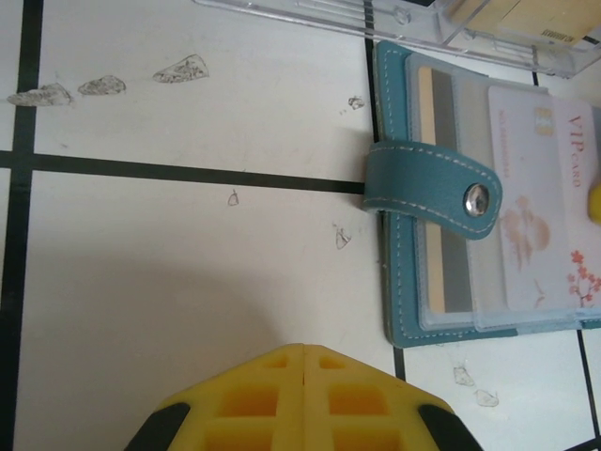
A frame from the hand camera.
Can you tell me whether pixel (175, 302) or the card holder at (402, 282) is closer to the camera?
Pixel (175, 302)
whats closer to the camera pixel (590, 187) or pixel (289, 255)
Pixel (289, 255)
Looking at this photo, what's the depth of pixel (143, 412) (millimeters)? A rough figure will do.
83 millimeters
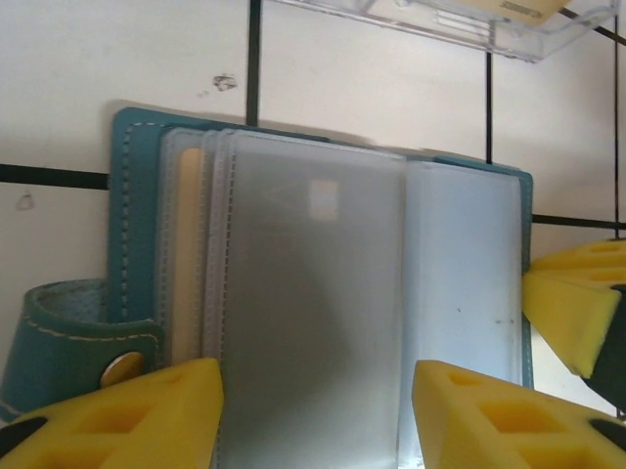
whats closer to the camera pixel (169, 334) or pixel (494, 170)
Pixel (169, 334)
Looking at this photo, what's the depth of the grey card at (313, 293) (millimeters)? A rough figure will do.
104 millimeters
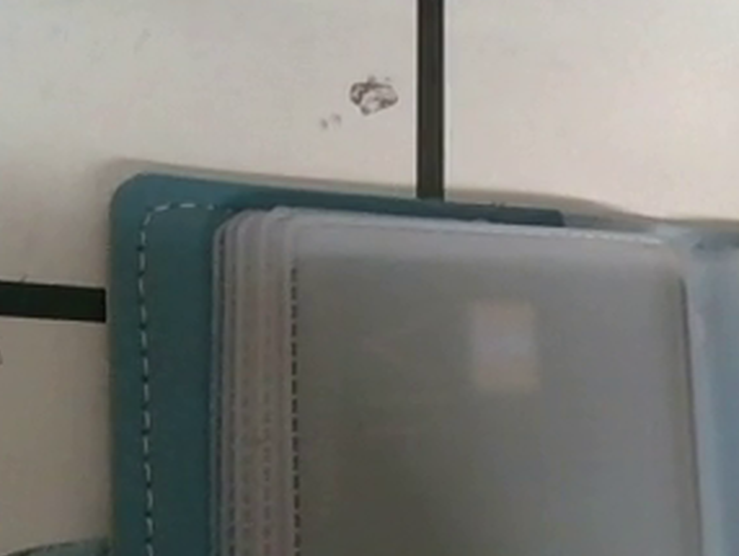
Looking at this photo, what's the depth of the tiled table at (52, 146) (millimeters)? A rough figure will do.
124 millimeters
